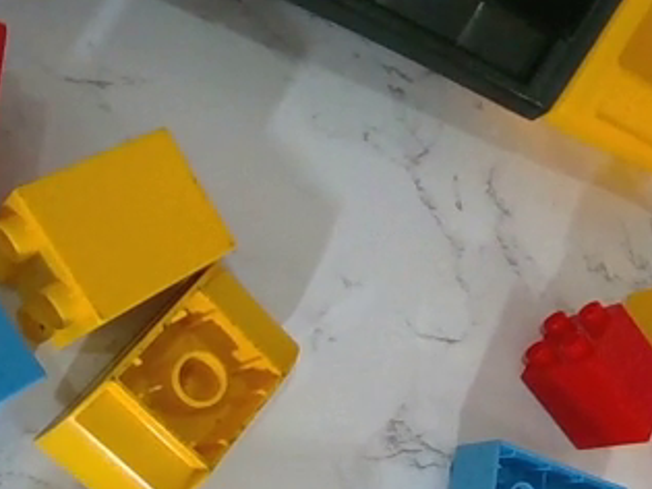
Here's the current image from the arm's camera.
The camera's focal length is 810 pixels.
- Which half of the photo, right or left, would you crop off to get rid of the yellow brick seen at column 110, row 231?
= left
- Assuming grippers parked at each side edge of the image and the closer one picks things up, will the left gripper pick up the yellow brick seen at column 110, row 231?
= yes
